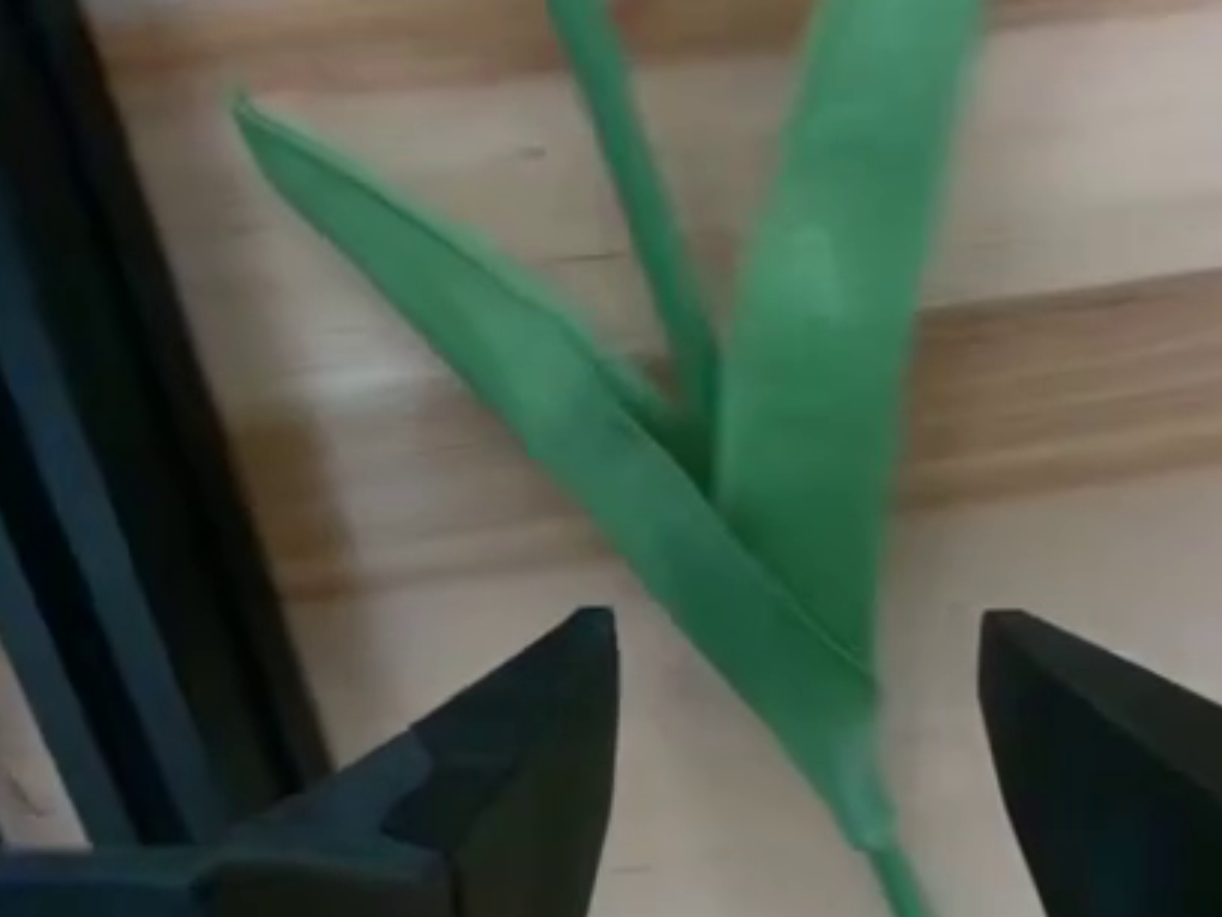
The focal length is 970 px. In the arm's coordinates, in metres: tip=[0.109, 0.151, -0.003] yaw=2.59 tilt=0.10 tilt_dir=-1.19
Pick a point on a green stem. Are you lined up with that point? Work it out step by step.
Green stem: pixel (624, 187)
Going straight down, the gripper lands at: (805, 642)
Gap right in the picture ≈ -0.020 m
Gap up in the picture ≈ 0.050 m
Picture right, in the arm's axes = (cos(yaw), sin(yaw)) = (cos(2.59), sin(2.59)) = (-0.852, 0.524)
Picture up, in the arm's axes = (-sin(yaw), cos(yaw)) = (-0.524, -0.852)
Move = gap right × picture right + gap up × picture up = -0.020 × (-0.852, 0.524) + 0.050 × (-0.524, -0.852) = (-0.009, -0.053) m
New position = tip + move = (0.109, 0.151) + (-0.009, -0.053) = (0.100, 0.098) m
Length of the move = √((-0.009)² + (-0.053)²) = 0.054 m
Lined up (within 0.02 m)? 0.054 ≥ 0.02, so no
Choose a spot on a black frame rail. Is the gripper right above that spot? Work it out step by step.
Black frame rail: pixel (67, 409)
Going straight down, the gripper lands at: (805, 642)
Gap right in the picture ≈ -0.075 m
Gap up in the picture ≈ 0.029 m
Picture right, in the arm's axes = (cos(yaw), sin(yaw)) = (cos(2.59), sin(2.59)) = (-0.852, 0.524)
Picture up, in the arm's axes = (-sin(yaw), cos(yaw)) = (-0.524, -0.852)
Move = gap right × picture right + gap up × picture up = -0.075 × (-0.852, 0.524) + 0.029 × (-0.524, -0.852) = (0.049, -0.064) m
New position = tip + move = (0.109, 0.151) + (0.049, -0.064) = (0.158, 0.087) m
Length of the move = √(0.049² + (-0.064)²) = 0.081 m
Lined up (within 0.02 m)? 0.081 ≥ 0.02, so no
